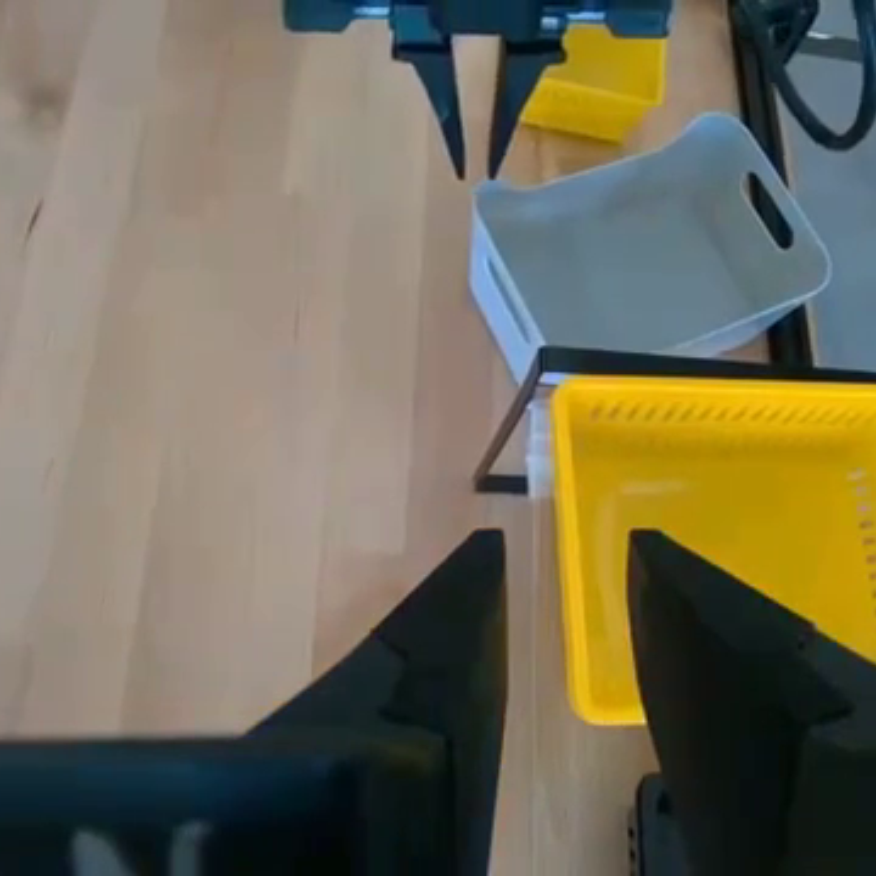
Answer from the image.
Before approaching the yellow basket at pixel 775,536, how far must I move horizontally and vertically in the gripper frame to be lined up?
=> 10.1 centimetres right / 9.5 centimetres down
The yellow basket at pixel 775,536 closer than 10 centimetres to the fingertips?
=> No
